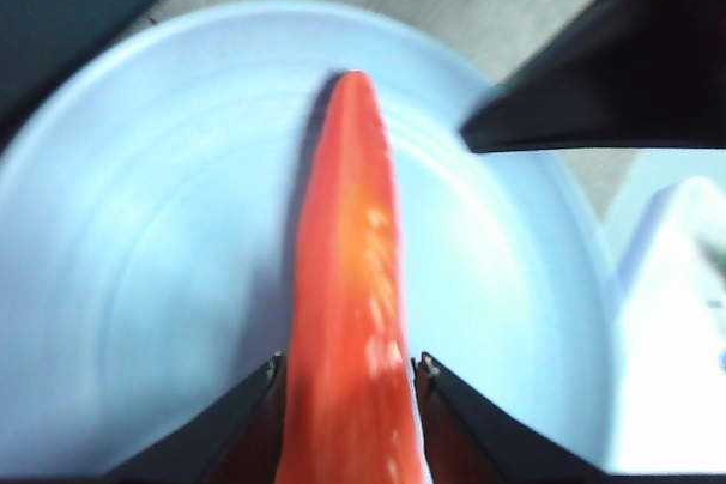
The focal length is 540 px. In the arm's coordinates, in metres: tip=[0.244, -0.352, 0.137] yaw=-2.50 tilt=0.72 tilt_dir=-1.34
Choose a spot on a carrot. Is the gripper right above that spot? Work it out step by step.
Carrot: pixel (345, 369)
Going straight down, the gripper lands at: (328, 397)
Error right in the picture ≈ 0.005 m
Error up in the picture ≈ 0.008 m
Picture right, in the arm's axes = (cos(yaw), sin(yaw)) = (cos(-2.50), sin(-2.50)) = (-0.801, -0.598)
Picture up, in the arm's axes = (-sin(yaw), cos(yaw)) = (0.598, -0.801)
Move = error right · picture right + error up · picture up = 0.005 · (-0.801, -0.598) + 0.008 · (0.598, -0.801) = (0.001, -0.009) m
Target = tip + move = (0.244, -0.352) + (0.001, -0.009) = (0.245, -0.361) m
Distance to move = √(0.001² + (-0.009)²) = 0.009 m
Lined up (within 0.02 m)? 0.009 < 0.02, so yes
